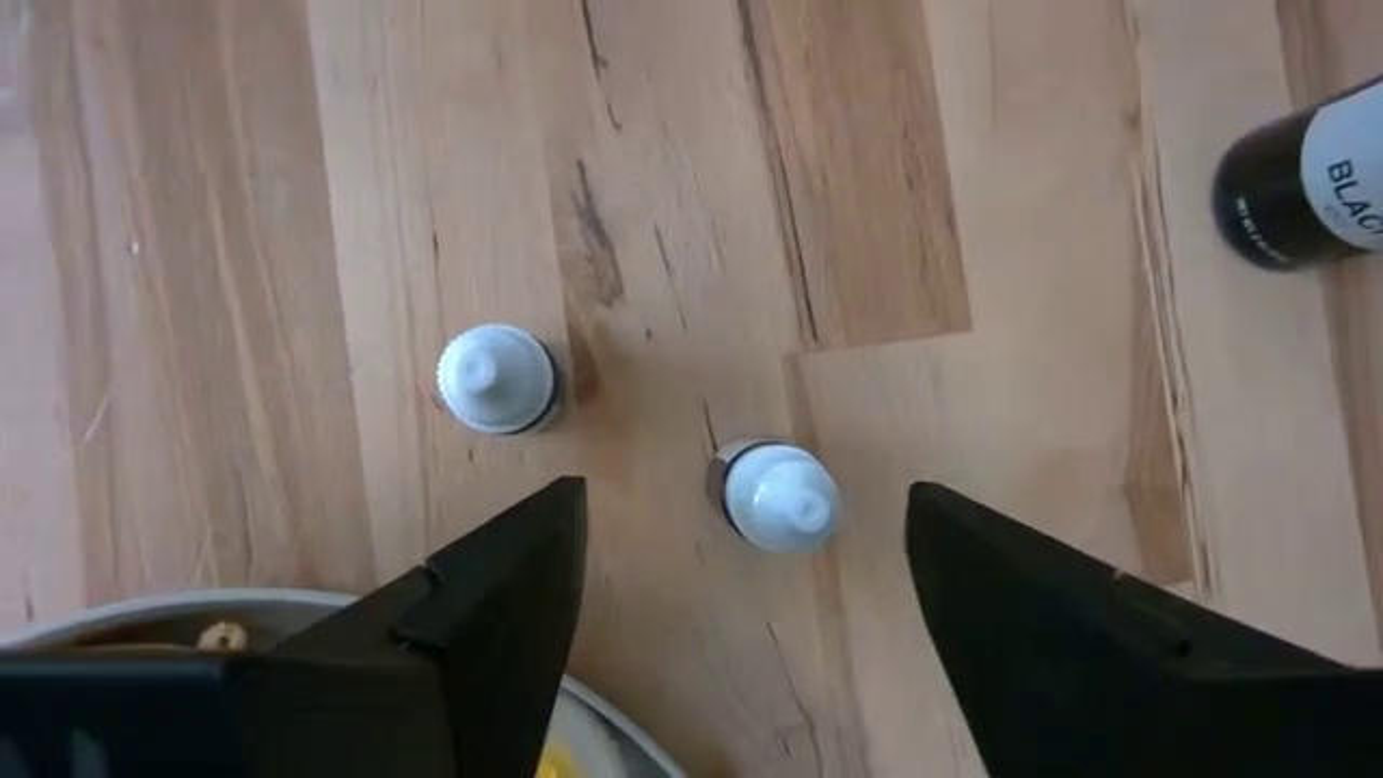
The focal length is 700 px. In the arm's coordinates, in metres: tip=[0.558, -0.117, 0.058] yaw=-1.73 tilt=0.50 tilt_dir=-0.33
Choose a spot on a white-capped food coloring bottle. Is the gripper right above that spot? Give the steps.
White-capped food coloring bottle: pixel (772, 495)
Going straight down, the gripper lands at: (761, 517)
Error right in the picture ≈ 0.001 m
Error up in the picture ≈ 0.003 m
Picture right, in the arm's axes = (cos(yaw), sin(yaw)) = (cos(-1.73), sin(-1.73)) = (-0.159, -0.987)
Picture up, in the arm's axes = (-sin(yaw), cos(yaw)) = (0.987, -0.159)
Move = error right × picture right + error up × picture up = 0.001 × (-0.159, -0.987) + 0.003 × (0.987, -0.159) = (0.003, -0.001) m
Goal = tip + move = (0.558, -0.117) + (0.003, -0.001) = (0.561, -0.118) m
Distance to move = √(0.003² + (-0.001)²) = 0.003 m
Lined up (within 0.02 m)? 0.003 < 0.02, so yes
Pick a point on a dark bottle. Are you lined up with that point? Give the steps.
Dark bottle: pixel (1304, 178)
Going straight down, the gripper lands at: (761, 517)
Error right in the picture ≈ 0.114 m
Error up in the picture ≈ 0.067 m
Picture right, in the arm's axes = (cos(yaw), sin(yaw)) = (cos(-1.73), sin(-1.73)) = (-0.159, -0.987)
Picture up, in the arm's axes = (-sin(yaw), cos(yaw)) = (0.987, -0.159)
Move = error right × picture right + error up × picture up = 0.114 × (-0.159, -0.987) + 0.067 × (0.987, -0.159) = (0.048, -0.123) m
Goal = tip + move = (0.558, -0.117) + (0.048, -0.123) = (0.606, -0.240) m
Distance to move = √(0.048² + (-0.123)²) = 0.132 m
Lined up (within 0.02 m)? 0.132 ≥ 0.02, so no
